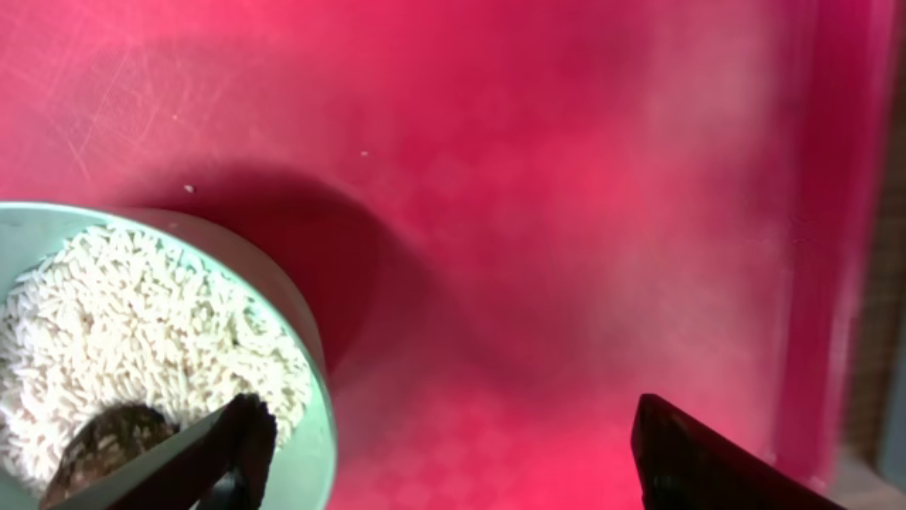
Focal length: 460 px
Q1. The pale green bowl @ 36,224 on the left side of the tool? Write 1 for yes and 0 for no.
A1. 1

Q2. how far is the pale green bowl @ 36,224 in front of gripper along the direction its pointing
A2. Close to 1.6 inches.

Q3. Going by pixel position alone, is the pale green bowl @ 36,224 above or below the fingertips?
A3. In the image, the pale green bowl @ 36,224 is above the fingertips.

